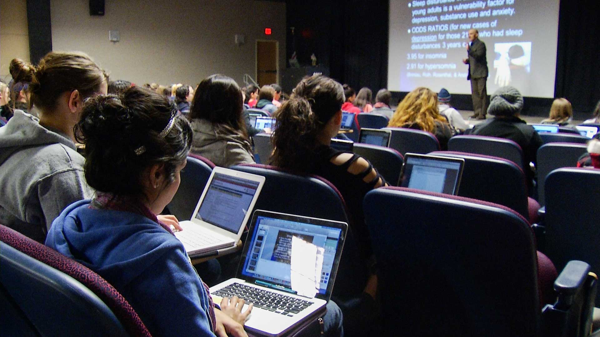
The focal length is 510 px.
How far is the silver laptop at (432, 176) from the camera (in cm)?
217.2
